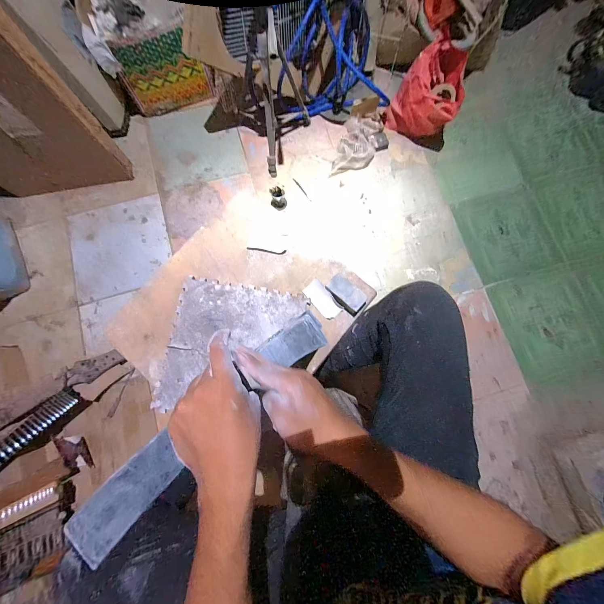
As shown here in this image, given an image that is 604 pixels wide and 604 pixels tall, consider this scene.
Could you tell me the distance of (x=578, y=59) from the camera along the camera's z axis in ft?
3.933

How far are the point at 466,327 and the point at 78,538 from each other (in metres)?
1.199

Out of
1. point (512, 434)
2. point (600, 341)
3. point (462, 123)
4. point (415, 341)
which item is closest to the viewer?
point (415, 341)

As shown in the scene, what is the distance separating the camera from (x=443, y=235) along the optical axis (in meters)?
1.096

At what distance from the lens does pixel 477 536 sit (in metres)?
0.264

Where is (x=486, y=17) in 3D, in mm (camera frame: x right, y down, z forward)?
(850, -1312, 1182)

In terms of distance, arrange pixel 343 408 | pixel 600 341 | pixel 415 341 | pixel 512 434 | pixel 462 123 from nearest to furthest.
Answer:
pixel 415 341, pixel 343 408, pixel 512 434, pixel 600 341, pixel 462 123

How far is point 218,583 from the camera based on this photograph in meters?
0.221

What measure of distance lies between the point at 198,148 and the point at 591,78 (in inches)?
71.89

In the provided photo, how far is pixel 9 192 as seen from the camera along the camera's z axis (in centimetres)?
100.7

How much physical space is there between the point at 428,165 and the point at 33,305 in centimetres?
176.1

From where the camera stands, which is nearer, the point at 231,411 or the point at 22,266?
the point at 231,411

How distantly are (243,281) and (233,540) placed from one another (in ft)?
1.584

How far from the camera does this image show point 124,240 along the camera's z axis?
1.051 metres

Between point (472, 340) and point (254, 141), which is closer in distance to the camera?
point (472, 340)

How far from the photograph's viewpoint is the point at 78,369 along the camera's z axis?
0.885 m

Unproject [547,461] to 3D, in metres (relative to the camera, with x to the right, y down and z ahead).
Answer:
(0.861, 0.562, 0.901)

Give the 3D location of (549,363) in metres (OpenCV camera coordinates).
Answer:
(0.994, 0.246, 1.030)

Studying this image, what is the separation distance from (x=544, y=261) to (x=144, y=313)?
1473 mm

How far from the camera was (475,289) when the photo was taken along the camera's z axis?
3.415 ft

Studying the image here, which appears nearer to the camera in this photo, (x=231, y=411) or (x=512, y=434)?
(x=231, y=411)

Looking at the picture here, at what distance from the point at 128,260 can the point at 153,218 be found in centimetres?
20.5

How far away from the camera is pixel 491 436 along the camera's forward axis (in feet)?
3.121
